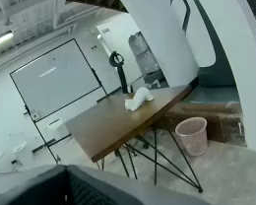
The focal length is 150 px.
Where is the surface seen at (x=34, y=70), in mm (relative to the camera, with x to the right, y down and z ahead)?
(-1374, -491, 1905)

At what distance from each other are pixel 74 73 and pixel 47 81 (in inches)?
17.39

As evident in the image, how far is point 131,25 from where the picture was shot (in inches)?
186.95

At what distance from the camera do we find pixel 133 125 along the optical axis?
66.3 cm

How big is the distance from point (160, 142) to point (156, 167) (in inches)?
40.11

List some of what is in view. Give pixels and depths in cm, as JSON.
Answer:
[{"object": "table", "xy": [130, 118], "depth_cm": 76.3}]

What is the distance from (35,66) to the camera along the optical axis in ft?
6.265

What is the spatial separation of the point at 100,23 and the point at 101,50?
0.948 m

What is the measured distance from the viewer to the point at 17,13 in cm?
180.9

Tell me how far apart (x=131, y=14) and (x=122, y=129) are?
147.8cm

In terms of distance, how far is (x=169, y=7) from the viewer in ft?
5.549

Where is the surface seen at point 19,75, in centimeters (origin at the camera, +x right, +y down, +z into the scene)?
(-160.0, -40.8, 179.3)

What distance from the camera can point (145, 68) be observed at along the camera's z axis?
128.04 inches

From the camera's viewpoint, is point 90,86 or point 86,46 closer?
point 90,86

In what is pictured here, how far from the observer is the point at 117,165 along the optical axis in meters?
1.813

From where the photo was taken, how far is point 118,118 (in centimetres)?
84.0

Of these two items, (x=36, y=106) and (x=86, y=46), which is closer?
(x=36, y=106)

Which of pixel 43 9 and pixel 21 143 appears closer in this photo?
pixel 43 9
